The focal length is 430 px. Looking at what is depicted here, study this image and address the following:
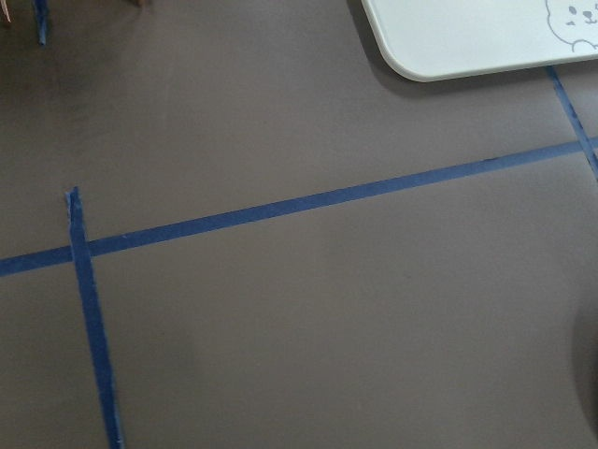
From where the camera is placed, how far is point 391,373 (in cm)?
29.4

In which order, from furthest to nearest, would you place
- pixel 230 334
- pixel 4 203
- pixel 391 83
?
pixel 391 83 → pixel 4 203 → pixel 230 334

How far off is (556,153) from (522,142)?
0.030 metres

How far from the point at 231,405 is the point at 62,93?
262 millimetres

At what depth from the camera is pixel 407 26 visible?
1.257 ft

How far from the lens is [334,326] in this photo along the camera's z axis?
297mm

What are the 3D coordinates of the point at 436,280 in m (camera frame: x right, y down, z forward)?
(0.101, 0.039, 0.320)

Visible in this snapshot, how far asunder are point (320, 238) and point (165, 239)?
0.367ft

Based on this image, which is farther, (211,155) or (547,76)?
(547,76)

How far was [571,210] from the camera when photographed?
0.351m

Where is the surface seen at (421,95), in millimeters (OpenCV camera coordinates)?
(103, -110, 365)

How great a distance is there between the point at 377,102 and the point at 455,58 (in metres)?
0.088

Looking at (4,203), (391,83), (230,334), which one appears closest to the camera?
(230,334)

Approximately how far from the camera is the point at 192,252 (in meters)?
0.309

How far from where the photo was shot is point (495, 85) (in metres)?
0.379

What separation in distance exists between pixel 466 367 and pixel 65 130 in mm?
341

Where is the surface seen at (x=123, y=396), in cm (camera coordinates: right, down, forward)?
(-11.4, 11.0, 28.2)

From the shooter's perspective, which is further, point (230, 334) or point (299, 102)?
point (299, 102)

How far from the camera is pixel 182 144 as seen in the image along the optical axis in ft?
1.083

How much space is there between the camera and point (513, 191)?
351mm

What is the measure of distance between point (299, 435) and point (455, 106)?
284 millimetres

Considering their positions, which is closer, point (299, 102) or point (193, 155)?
point (193, 155)

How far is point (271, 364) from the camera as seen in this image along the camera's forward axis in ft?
0.944
